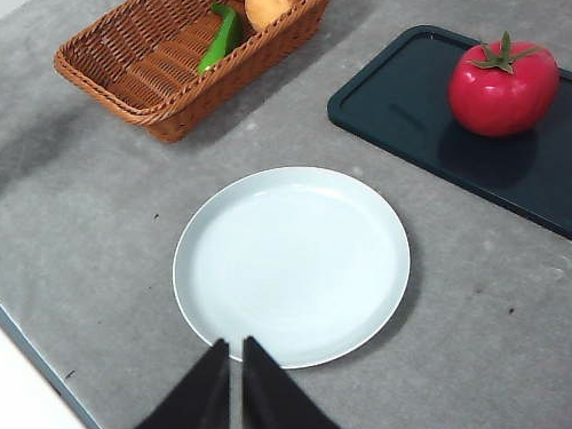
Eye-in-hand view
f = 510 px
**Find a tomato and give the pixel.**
(x=501, y=86)

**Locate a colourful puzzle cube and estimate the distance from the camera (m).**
colourful puzzle cube not found

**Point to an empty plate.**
(x=236, y=255)

